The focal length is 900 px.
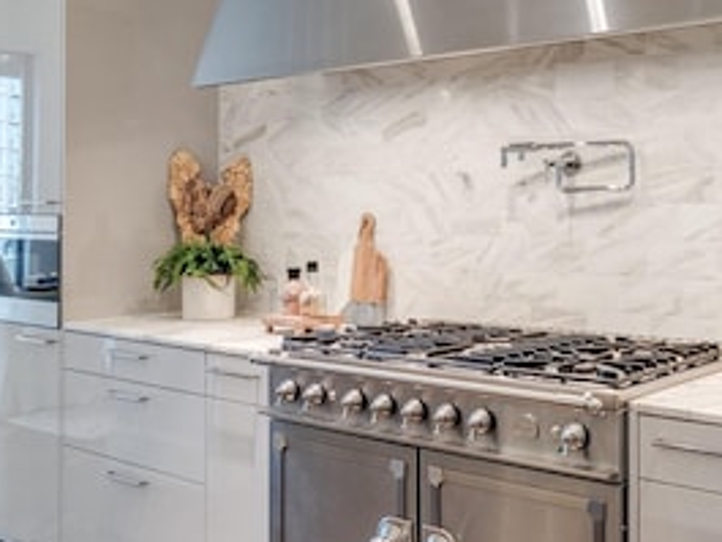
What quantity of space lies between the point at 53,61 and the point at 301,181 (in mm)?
1007

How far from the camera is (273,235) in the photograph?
12.4 feet

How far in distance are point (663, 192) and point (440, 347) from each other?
0.79 metres

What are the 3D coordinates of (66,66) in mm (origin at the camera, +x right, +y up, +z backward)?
(-1062, 761, -3519)

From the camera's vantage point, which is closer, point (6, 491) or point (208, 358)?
point (208, 358)

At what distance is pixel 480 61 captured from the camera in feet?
9.81

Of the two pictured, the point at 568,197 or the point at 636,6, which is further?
the point at 568,197

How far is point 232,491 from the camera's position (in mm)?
2896

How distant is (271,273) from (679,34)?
197 cm

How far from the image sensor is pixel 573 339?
2588 mm

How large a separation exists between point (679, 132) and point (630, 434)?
3.24ft

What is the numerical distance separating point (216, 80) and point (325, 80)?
0.42 metres

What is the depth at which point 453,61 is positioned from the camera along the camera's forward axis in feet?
10.1

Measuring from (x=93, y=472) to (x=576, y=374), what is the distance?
2.03 metres

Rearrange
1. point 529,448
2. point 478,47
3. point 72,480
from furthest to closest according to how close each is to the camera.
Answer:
point 72,480, point 478,47, point 529,448

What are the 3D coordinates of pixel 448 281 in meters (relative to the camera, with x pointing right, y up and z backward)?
(0.31, -0.04, -3.12)

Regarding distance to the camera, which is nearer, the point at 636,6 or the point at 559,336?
the point at 636,6

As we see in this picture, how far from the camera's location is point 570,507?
6.58 feet

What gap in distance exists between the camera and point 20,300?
3.76 m

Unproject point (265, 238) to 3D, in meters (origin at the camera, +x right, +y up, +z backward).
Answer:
(-0.37, 0.14, -3.80)

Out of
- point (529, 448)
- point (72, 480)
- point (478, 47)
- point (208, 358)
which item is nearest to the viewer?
point (529, 448)

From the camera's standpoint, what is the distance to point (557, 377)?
2.06 m

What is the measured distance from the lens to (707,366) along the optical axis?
7.22ft
